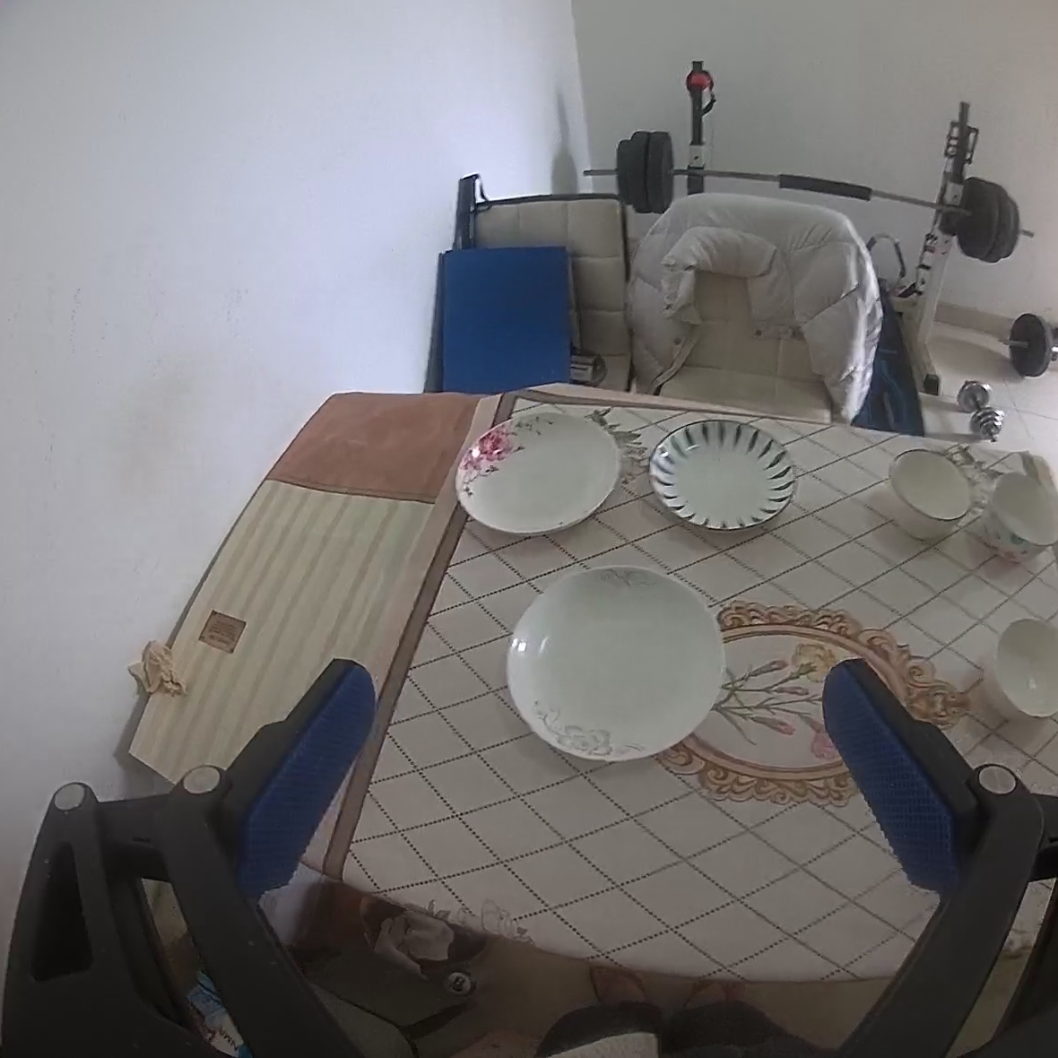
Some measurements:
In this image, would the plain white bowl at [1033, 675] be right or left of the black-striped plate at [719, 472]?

Right.

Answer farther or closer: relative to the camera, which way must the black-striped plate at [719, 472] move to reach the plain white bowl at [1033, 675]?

Closer.

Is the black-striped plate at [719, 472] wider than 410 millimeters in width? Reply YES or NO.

NO.

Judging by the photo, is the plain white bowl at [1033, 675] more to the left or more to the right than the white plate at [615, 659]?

Right.

